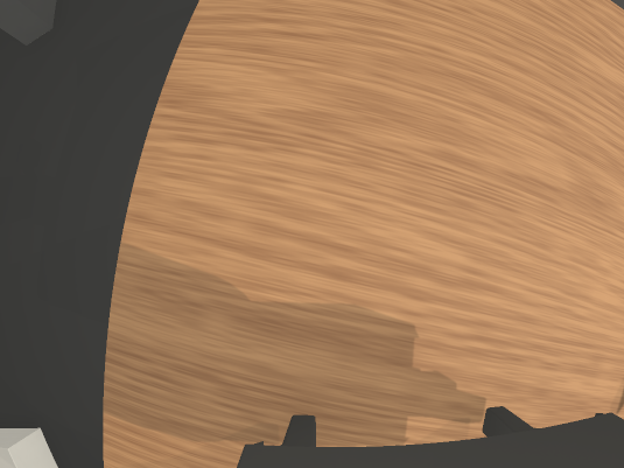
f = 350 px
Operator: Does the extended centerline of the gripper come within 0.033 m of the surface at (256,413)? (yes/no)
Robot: no
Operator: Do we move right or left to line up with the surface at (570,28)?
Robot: My answer: right.
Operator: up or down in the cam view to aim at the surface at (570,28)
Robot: Up.
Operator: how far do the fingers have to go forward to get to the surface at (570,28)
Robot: Approx. 0.009 m.
